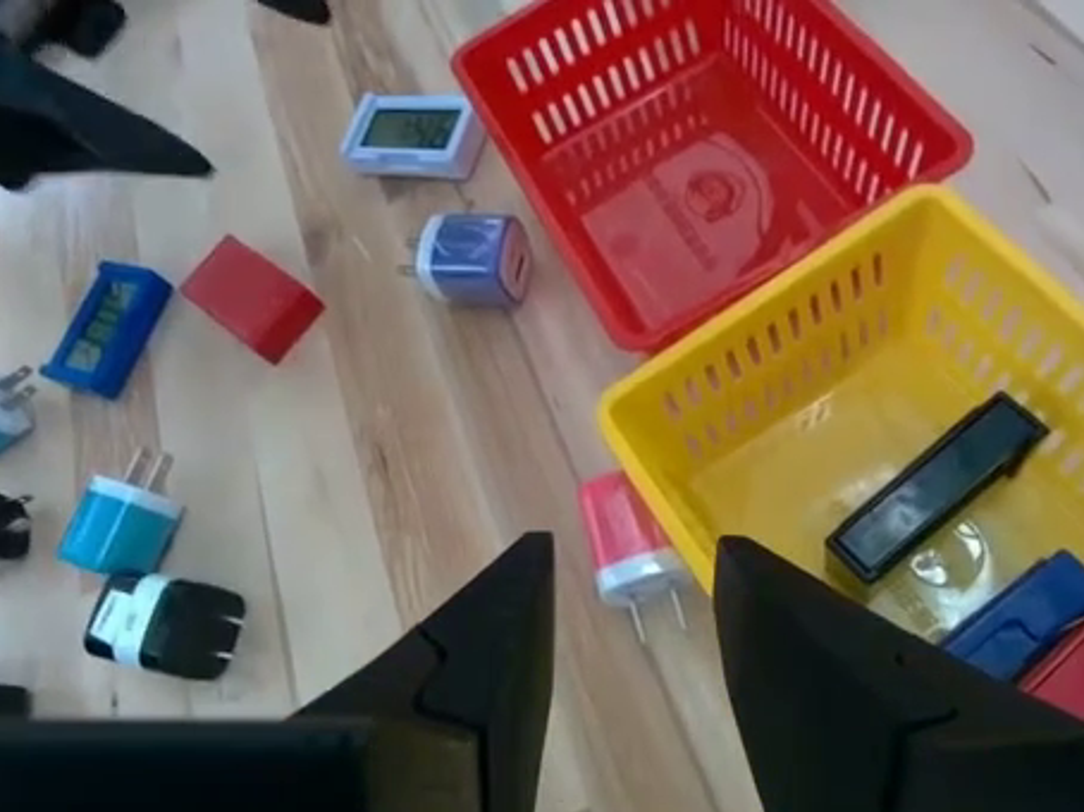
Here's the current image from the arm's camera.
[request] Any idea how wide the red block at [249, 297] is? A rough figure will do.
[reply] 0.04 m
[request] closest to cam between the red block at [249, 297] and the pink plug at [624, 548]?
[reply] The pink plug
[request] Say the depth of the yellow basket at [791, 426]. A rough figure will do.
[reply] 0.25 m
